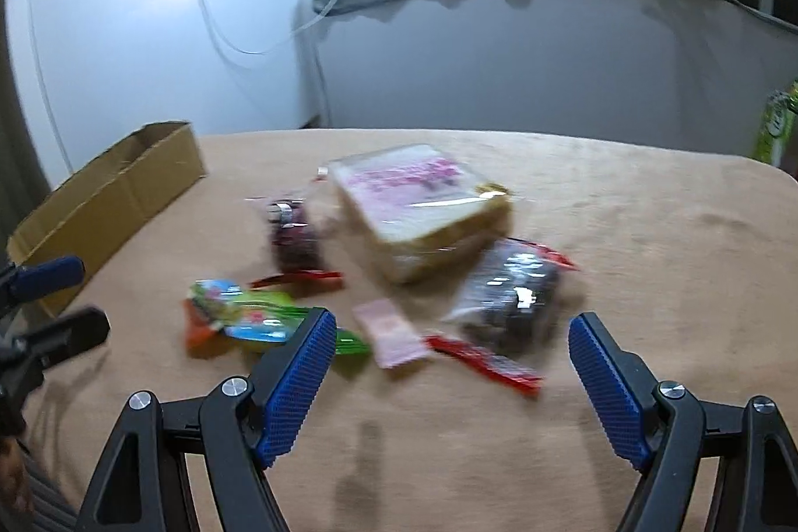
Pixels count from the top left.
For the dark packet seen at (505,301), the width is 1.6 inches.
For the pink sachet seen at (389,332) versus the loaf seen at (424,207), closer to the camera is the pink sachet.
